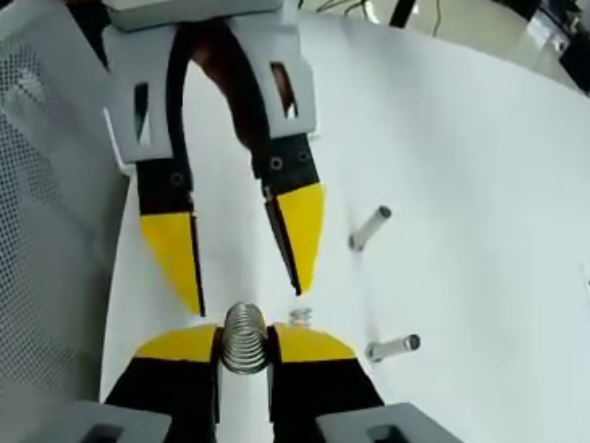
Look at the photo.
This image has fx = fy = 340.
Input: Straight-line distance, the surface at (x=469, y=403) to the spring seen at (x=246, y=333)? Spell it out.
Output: Twenty-five centimetres
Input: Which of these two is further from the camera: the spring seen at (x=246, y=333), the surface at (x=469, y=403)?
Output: The surface at (x=469, y=403)
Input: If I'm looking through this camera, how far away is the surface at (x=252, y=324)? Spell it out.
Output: Twelve centimetres
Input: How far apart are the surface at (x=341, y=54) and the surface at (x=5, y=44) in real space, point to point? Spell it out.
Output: Forty-two centimetres
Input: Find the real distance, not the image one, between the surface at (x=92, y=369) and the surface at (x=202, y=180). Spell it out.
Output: Twenty centimetres
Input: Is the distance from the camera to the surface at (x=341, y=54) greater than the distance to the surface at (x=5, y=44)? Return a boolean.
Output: True
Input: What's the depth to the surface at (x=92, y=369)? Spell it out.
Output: Twenty-five centimetres
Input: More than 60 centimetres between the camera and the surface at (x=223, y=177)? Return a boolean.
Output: False
